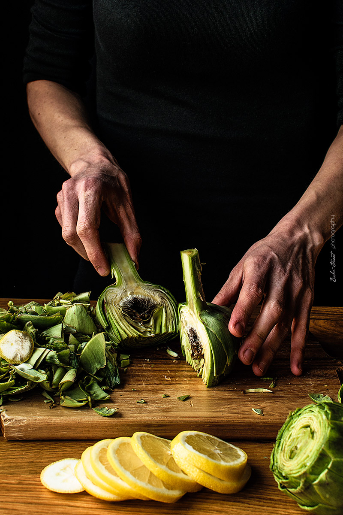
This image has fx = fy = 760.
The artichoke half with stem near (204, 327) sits 790 mm from the camera.
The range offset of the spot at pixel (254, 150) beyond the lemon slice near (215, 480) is 363 mm.
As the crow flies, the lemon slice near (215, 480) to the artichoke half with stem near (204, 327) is 201 mm.
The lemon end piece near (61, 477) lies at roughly 642 mm from the camera.
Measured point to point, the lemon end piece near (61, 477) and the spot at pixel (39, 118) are 530 mm apart.
